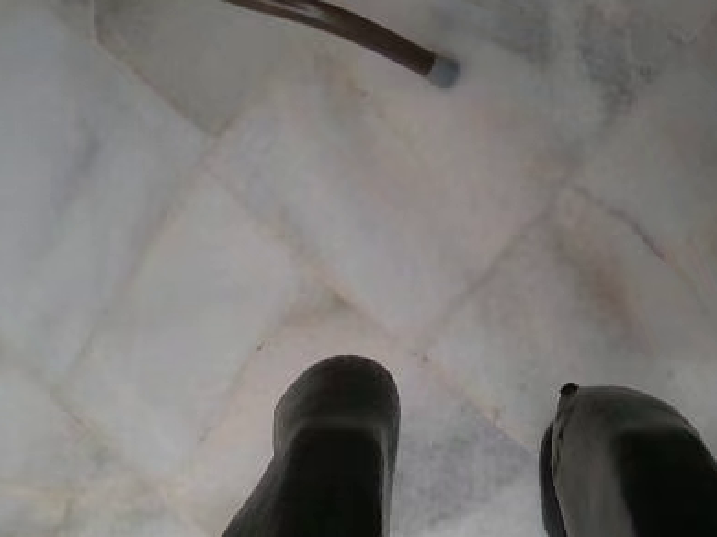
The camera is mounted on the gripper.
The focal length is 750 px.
the camera and the spot at pixel x=138, y=423 less than 100 centimeters apart? Yes or no?
Answer: yes
the camera and the spot at pixel x=182, y=479 less than 28 centimeters apart? Yes or no?
Answer: no
the camera and the spot at pixel x=249, y=436 less than 90 centimeters apart? Yes or no?
Answer: yes
the camera and the spot at pixel x=269, y=322 less than 30 centimeters apart? Yes or no?
Answer: no
the camera and the spot at pixel x=291, y=350 less than 100 centimeters apart? Yes or no?
Answer: yes
